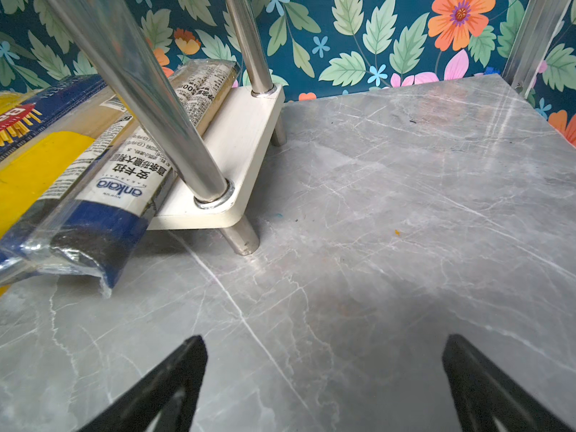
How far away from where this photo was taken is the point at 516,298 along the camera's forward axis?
149mm

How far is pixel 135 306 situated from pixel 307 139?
251mm

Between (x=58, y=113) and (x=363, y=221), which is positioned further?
(x=58, y=113)

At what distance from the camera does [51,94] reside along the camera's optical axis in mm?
315

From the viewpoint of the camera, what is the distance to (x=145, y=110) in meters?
0.137

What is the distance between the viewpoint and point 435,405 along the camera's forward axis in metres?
0.132

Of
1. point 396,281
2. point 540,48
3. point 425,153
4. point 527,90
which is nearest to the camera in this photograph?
point 396,281

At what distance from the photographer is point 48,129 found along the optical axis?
0.258m

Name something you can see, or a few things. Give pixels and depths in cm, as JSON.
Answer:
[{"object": "dark-ended bag", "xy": [111, 194], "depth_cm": 17.8}]

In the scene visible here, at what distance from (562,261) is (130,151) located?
1.095 ft

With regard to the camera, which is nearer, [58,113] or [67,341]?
[67,341]

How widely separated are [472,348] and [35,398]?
0.934 feet

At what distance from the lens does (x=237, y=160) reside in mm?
215

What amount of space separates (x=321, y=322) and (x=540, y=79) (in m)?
0.465

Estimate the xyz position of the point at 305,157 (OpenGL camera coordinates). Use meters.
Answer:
(0.025, 0.069, -0.301)

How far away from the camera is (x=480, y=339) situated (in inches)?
5.60

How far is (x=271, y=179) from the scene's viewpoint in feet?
0.955

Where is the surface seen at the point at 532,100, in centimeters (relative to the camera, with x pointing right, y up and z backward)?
(39.0, 17.4, -32.7)
